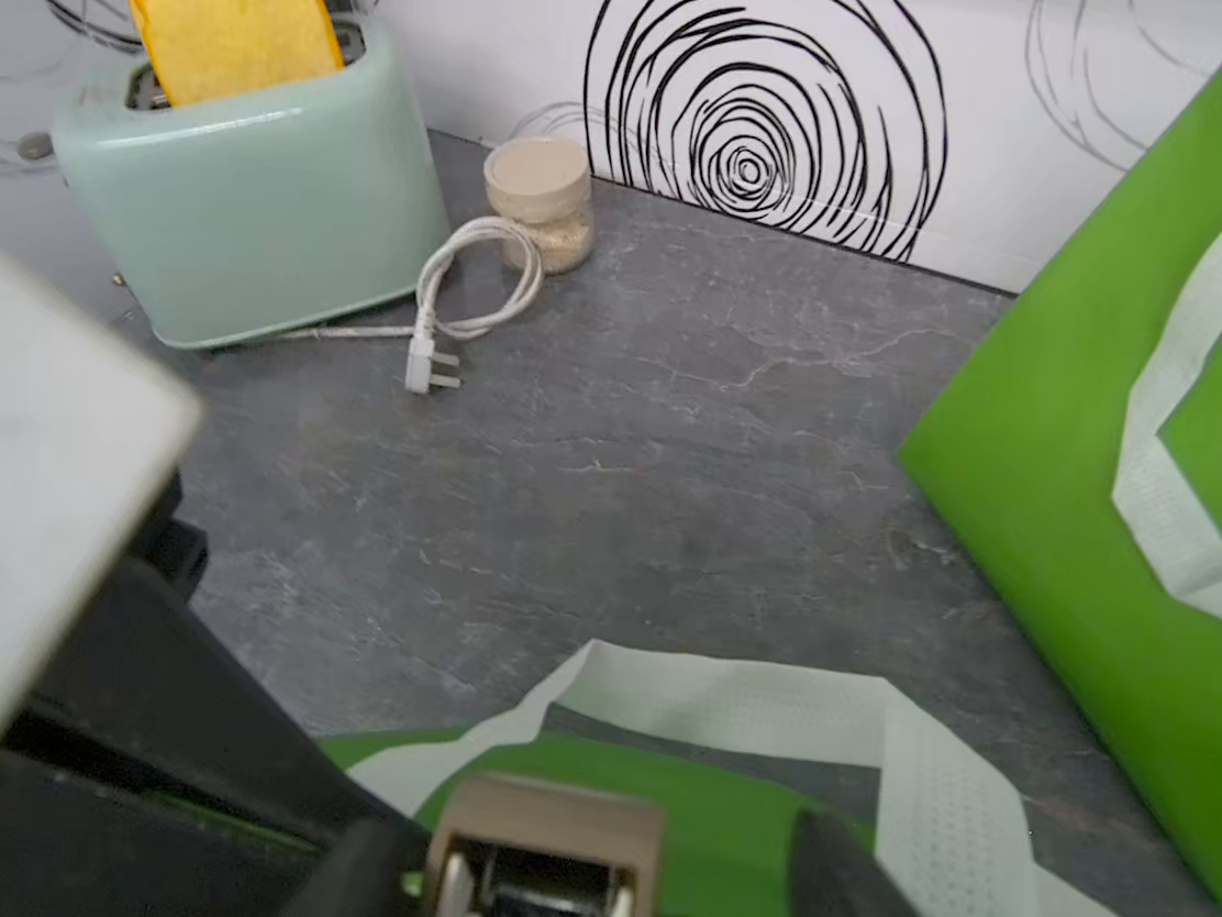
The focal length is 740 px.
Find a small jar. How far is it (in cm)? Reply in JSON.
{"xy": [539, 180], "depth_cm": 53.6}
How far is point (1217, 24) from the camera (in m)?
0.415
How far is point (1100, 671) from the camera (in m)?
0.310
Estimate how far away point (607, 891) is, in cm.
8.7
